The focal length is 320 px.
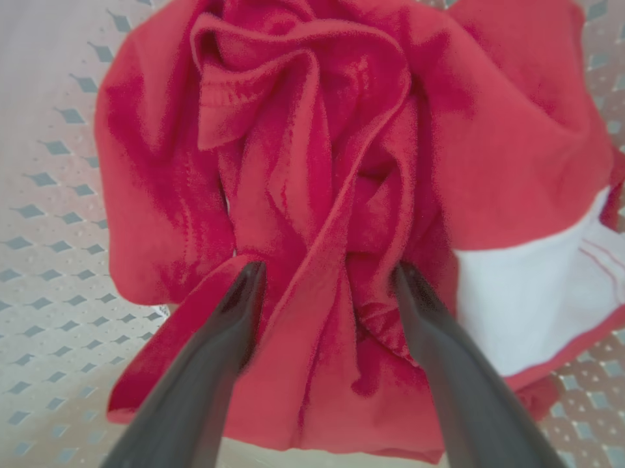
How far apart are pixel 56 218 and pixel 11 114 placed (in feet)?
0.16

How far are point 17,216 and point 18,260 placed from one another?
21mm

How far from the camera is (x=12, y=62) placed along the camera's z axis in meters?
0.11

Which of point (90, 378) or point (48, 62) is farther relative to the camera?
point (90, 378)

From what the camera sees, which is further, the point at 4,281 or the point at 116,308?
the point at 116,308

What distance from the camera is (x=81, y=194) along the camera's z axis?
0.499 feet

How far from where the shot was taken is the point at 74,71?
0.12 metres

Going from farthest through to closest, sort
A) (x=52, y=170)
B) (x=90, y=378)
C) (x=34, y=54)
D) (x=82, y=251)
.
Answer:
1. (x=90, y=378)
2. (x=82, y=251)
3. (x=52, y=170)
4. (x=34, y=54)

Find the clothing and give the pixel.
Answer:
(323,162)

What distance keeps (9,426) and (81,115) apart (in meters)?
0.15

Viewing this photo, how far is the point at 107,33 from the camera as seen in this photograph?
12.3 cm

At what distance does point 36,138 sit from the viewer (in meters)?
0.13

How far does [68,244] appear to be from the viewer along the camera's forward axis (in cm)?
15.7

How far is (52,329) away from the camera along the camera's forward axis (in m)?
0.16

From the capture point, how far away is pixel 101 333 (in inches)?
7.55

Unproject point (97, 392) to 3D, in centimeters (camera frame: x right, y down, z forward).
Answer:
(-12.7, 9.4, 19.4)

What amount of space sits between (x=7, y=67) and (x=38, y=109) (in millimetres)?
17

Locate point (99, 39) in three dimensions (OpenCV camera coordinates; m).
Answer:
(-0.082, -0.075, 0.123)

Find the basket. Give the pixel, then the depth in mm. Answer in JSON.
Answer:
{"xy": [18, 259], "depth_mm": 140}
